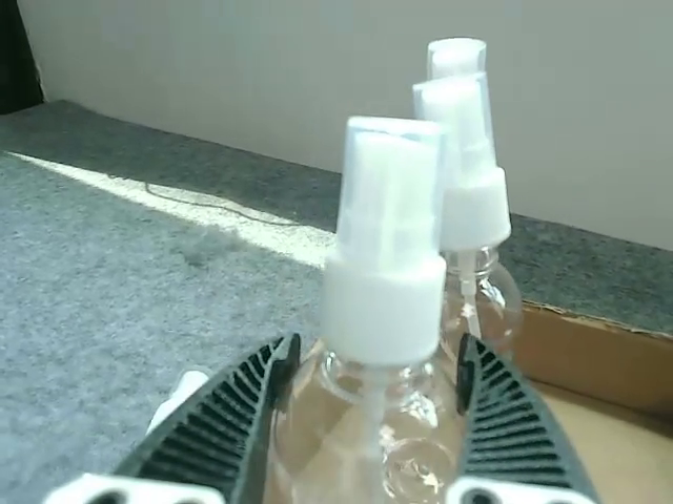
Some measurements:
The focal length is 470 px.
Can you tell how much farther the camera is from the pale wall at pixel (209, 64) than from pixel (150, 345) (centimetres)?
21.2 cm
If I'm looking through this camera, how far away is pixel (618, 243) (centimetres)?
33.6 cm
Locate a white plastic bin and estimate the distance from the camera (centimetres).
not in this picture
